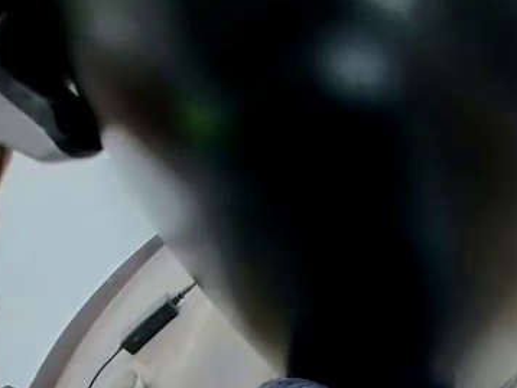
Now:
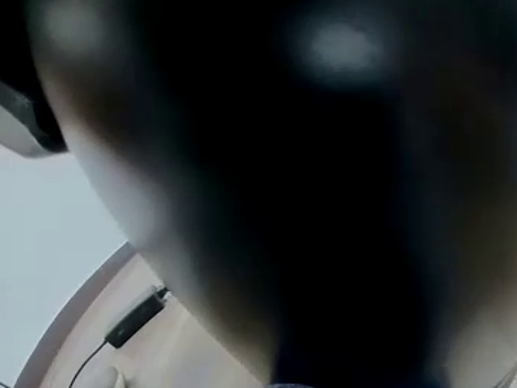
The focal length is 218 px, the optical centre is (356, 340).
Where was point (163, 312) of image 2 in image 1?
[178, 319]
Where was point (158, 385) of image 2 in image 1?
out of view
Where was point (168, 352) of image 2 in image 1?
[186, 357]
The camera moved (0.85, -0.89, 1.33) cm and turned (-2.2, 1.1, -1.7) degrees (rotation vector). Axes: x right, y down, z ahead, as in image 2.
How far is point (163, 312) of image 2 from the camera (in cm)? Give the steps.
In image 1: (178, 319)
Lens distortion: too large to triangulate
Depth by eye ≈ 27.7 cm
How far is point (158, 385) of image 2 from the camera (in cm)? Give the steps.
In image 1: out of view, so can't triangulate
Depth by eye ≈ 18.1 cm
